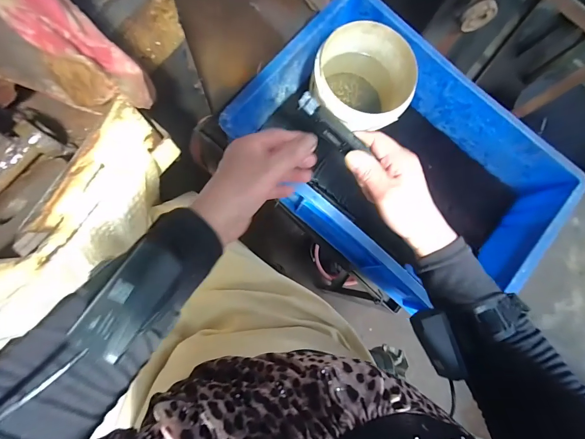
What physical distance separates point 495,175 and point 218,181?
1.937 ft

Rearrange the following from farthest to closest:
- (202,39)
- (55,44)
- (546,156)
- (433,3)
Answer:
(202,39) > (433,3) > (546,156) > (55,44)

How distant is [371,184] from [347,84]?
36.7 cm

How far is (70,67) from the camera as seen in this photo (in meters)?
0.441

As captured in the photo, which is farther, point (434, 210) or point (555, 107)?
point (555, 107)

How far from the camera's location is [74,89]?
0.467 metres

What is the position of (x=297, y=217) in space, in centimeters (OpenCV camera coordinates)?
(0.9, -0.3, 61.9)

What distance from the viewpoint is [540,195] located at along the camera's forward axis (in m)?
0.596

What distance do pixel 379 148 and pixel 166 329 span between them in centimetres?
26.1

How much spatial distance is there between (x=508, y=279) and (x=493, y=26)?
1.333 meters

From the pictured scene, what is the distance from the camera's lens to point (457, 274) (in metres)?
0.318

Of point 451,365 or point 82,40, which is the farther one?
point 82,40

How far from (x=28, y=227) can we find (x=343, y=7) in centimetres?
56.8

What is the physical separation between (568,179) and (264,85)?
1.749 ft

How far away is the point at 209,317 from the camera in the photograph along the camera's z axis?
1.501ft

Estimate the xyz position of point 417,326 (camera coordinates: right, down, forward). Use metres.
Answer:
(0.126, 0.108, 0.322)

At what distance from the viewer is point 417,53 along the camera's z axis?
0.562 m

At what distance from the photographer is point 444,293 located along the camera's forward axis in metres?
0.323

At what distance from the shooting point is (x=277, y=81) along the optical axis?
54.5 centimetres

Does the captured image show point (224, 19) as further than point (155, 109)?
Yes

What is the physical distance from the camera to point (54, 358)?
19.5 centimetres

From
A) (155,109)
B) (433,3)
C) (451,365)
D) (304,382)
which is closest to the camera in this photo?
(304,382)

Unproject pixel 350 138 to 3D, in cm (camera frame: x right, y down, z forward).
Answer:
(6.1, -8.6, 34.5)
